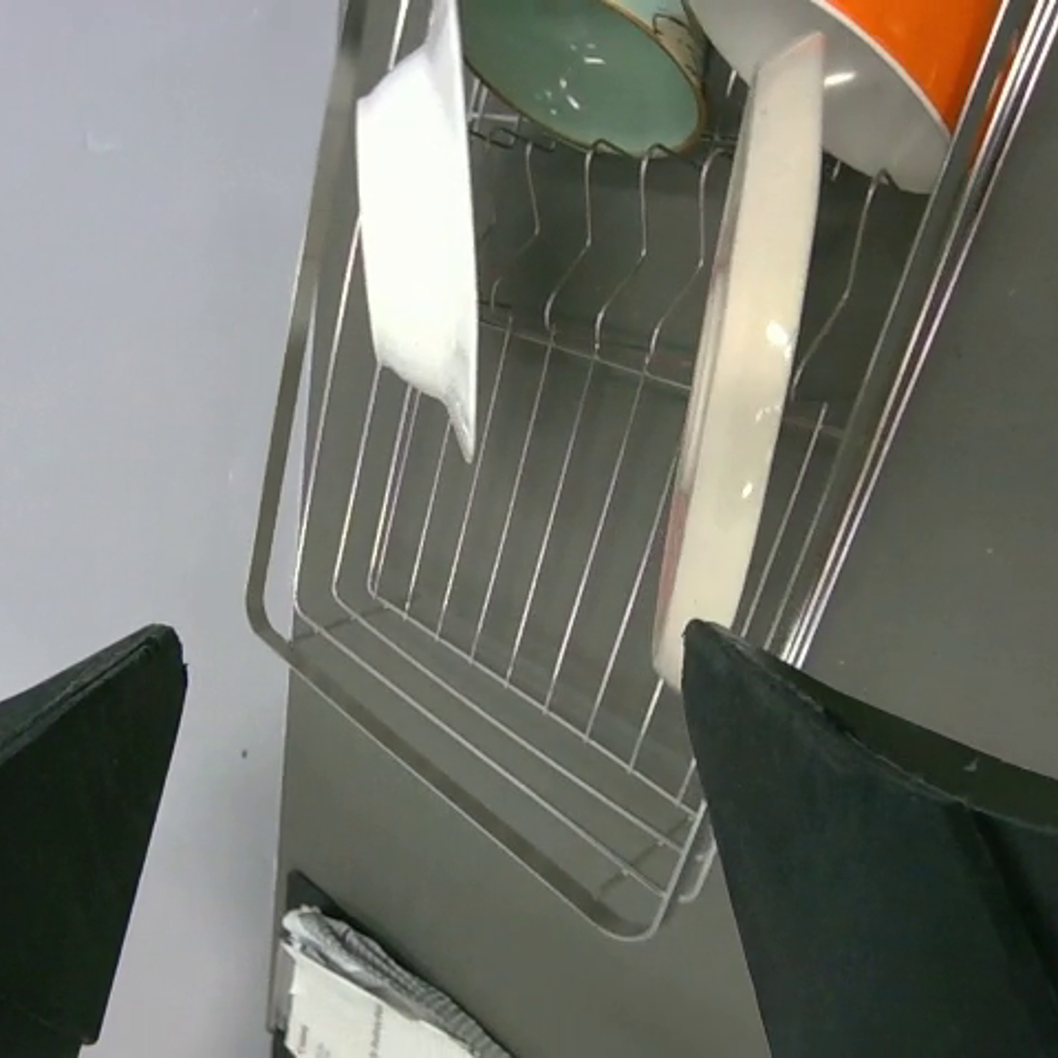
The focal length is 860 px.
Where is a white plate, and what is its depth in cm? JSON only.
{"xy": [772, 199], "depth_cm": 20.8}
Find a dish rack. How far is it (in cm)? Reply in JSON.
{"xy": [472, 600], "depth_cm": 54.7}
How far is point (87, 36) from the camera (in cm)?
50.1
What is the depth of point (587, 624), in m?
0.48
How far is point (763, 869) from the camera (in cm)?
11.1
